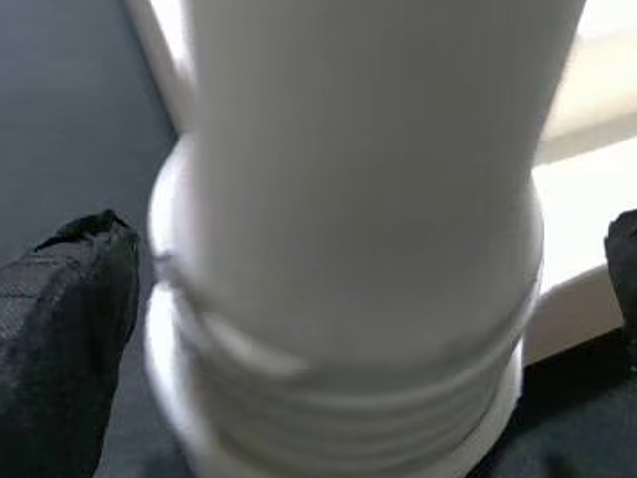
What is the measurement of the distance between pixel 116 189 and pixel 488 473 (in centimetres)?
9.8

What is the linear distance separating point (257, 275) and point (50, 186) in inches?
4.12

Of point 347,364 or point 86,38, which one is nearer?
point 347,364

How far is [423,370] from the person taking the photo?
0.259ft

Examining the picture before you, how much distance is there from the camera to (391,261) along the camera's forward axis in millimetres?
69

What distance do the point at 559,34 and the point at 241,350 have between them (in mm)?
48

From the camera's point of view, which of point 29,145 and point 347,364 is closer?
point 347,364

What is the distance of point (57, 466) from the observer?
7.7 centimetres

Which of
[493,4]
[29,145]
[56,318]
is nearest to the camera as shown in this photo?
[493,4]

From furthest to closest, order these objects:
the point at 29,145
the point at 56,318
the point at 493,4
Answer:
1. the point at 29,145
2. the point at 56,318
3. the point at 493,4

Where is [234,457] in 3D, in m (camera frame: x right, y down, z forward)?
(-0.011, 0.028, 0.097)

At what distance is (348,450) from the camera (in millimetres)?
90

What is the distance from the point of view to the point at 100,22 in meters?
0.20

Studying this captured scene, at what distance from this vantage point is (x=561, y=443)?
0.432 ft

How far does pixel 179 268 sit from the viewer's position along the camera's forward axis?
0.09 m

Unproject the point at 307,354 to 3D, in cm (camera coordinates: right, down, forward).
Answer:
(-0.1, 1.2, 7.9)

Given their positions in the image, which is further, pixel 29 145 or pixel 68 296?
pixel 29 145

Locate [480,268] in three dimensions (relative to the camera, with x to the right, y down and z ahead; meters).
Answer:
(0.017, 0.003, 0.076)

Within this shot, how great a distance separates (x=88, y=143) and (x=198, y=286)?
102mm

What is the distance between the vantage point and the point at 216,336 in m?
0.09

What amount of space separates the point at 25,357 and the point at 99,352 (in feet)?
0.06

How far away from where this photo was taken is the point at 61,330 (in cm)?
7.8
